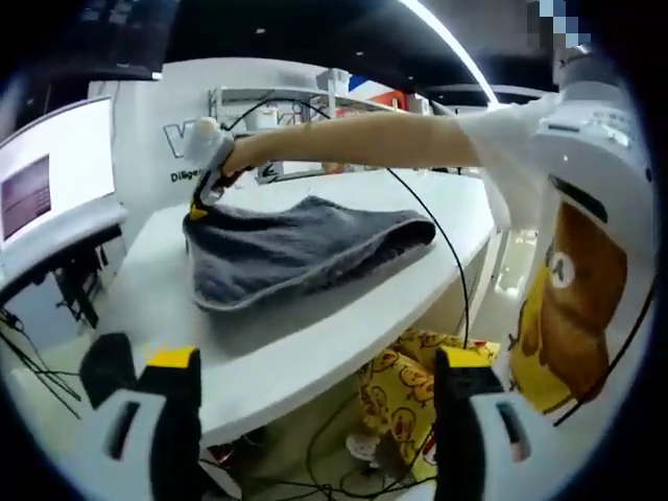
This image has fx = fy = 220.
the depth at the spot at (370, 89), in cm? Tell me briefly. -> The estimated depth of the spot at (370, 89) from the camera is 401.6 centimetres.
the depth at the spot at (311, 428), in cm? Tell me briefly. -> The estimated depth of the spot at (311, 428) from the camera is 65.3 centimetres.
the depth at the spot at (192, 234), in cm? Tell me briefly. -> The estimated depth of the spot at (192, 234) from the camera is 33.2 centimetres.
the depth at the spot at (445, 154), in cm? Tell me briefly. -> The estimated depth of the spot at (445, 154) from the camera is 24.7 centimetres.
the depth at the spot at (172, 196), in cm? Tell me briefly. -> The estimated depth of the spot at (172, 196) from the camera is 229.8 centimetres.
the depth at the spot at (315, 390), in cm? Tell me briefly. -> The estimated depth of the spot at (315, 390) from the camera is 13.9 centimetres.
